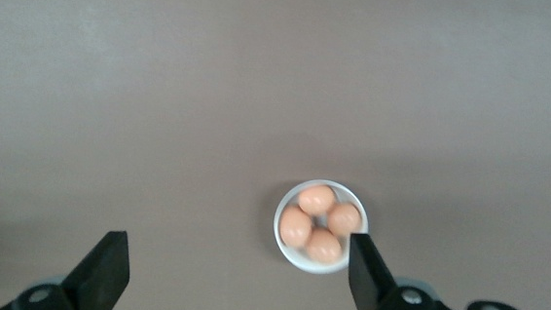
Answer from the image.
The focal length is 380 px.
Which way should the end effector shift to line up with the white bowl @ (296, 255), left or right?
Answer: Right.
How far must I push the gripper forward so the fingertips line up with the egg @ (317, 199)? In inches, please.
Answer: About 12.0in.
Report the depth value at the white bowl. In inches, please.
Answer: About 19.2in.
Left or right of the claw is the egg @ (317, 199)?
Answer: Right.
How big a vertical shift, in the gripper frame, aims the gripper at the white bowl? In inches, please.
Answer: Down: 6.9in.
